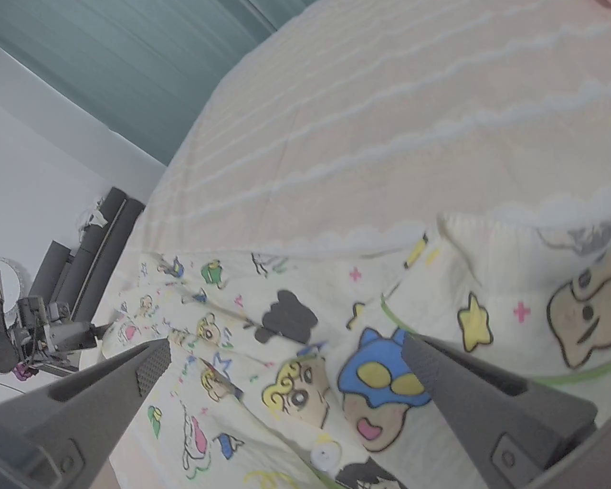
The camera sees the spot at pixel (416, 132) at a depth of 17cm.
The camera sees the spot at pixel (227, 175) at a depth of 36cm.
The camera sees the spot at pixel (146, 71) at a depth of 120cm.
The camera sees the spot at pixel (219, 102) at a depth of 76cm.
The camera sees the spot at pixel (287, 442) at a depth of 12cm.
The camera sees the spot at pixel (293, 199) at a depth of 23cm.
